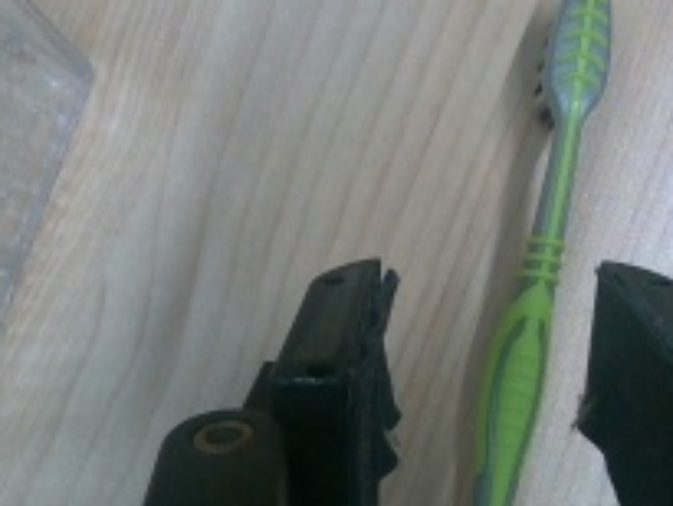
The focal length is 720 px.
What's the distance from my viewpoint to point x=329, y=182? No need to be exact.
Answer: Roughly 16 cm.
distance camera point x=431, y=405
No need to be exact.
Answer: 15 cm, roughly.
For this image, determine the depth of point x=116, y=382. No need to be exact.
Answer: I'd estimate 16 cm.
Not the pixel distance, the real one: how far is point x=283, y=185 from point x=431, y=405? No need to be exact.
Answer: They're about 6 cm apart.
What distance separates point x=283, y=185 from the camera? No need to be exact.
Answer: It's roughly 16 cm from the lens.
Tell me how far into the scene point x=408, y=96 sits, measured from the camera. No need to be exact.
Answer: Somewhere near 16 cm.
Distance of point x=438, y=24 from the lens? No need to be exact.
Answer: Estimated at 16 cm.
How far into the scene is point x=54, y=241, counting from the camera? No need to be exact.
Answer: The camera is 17 cm from point x=54, y=241.
